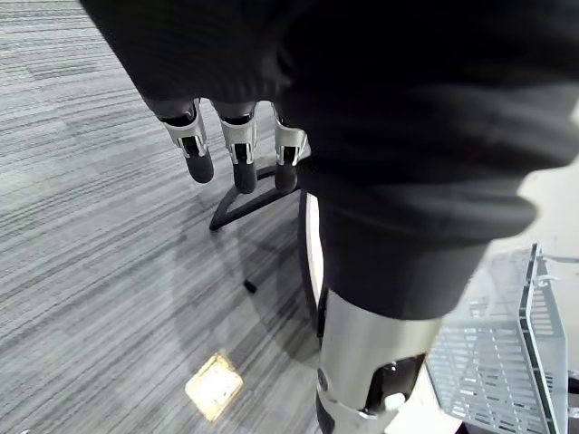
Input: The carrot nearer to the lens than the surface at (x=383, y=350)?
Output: I can't find the carrot in this picture.
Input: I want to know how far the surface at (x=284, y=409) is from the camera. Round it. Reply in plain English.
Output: It's about 75 centimetres away.
